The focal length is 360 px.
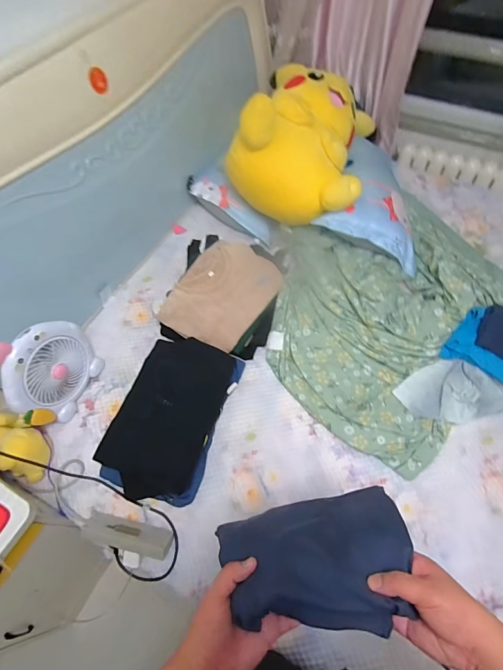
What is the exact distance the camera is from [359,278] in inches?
49.22

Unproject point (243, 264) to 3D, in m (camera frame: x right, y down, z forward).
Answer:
(-0.027, -0.233, 1.198)

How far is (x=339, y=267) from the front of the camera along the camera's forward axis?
1276mm

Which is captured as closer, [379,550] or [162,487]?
[379,550]

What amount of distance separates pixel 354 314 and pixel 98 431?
0.858 meters

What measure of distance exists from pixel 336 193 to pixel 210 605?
1.139 meters

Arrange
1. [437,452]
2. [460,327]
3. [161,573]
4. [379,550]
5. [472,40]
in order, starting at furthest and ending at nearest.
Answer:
[472,40] → [460,327] → [437,452] → [161,573] → [379,550]

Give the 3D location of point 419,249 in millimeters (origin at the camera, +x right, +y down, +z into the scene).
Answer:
(636, -322, 1370)

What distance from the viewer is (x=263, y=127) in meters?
1.104

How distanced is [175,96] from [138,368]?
929mm

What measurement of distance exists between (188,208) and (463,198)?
47.43 inches

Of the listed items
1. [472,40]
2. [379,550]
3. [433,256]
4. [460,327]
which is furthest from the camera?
[472,40]

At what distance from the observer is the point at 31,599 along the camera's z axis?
3.286 ft

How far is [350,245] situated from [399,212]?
0.646 ft

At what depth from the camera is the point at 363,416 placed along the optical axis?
101.5cm

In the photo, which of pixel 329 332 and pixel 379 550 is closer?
pixel 379 550

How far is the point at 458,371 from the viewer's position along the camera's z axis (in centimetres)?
109.6

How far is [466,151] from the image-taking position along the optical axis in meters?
1.736

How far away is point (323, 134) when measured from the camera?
122.3 cm

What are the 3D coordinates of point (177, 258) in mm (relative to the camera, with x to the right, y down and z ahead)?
(-274, -286, 1348)

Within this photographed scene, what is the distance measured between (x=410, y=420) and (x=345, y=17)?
170.9cm

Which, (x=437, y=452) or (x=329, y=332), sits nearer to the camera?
(x=437, y=452)

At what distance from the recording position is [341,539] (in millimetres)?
452
